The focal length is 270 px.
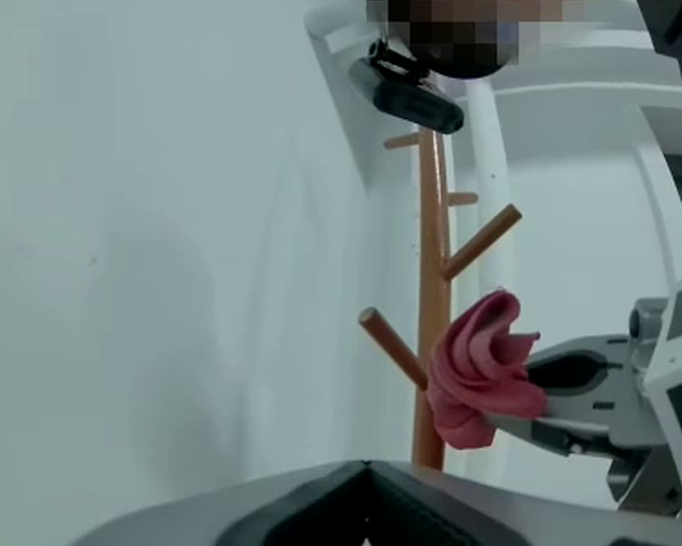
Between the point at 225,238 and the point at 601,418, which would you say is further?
the point at 225,238

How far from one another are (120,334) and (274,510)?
16.42 inches

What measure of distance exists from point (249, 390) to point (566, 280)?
854 millimetres

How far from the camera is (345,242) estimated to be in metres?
0.918

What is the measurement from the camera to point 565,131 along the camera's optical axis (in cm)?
74.5

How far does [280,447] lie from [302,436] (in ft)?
0.268

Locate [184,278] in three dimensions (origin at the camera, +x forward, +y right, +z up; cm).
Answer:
(44.3, -26.8, -0.1)

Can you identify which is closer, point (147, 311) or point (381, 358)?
point (147, 311)

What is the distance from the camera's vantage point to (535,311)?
64.0 centimetres

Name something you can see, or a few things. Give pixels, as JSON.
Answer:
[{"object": "pole", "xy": [430, 292]}, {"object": "cloth", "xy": [483, 365]}]

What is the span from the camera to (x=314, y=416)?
68.4 cm

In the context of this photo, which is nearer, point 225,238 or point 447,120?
point 447,120

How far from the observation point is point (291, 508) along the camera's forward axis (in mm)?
58

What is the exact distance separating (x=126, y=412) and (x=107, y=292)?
17.9 centimetres

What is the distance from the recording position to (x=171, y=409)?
382mm

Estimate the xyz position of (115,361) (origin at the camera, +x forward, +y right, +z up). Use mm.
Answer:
(327, -333, -113)

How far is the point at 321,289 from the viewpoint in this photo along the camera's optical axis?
30.69 inches

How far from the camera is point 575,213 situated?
2.162 feet
